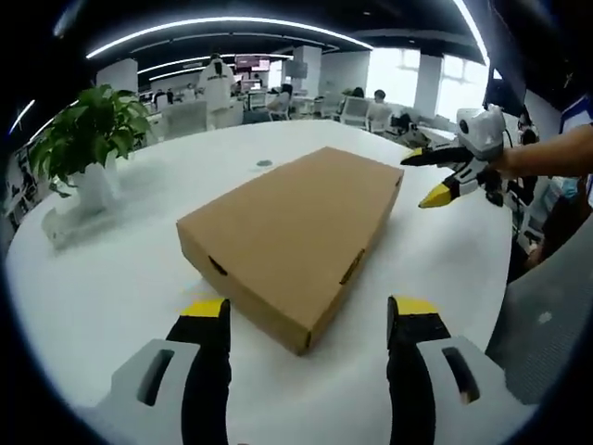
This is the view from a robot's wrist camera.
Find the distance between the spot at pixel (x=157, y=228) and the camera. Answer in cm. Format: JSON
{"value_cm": 27.2}
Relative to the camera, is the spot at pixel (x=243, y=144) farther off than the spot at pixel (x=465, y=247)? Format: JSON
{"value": true}
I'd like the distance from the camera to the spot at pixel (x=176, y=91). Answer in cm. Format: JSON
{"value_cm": 452.7}
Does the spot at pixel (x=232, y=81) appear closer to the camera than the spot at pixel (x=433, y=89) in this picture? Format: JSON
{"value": true}
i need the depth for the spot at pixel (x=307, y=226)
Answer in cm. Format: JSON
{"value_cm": 16.9}
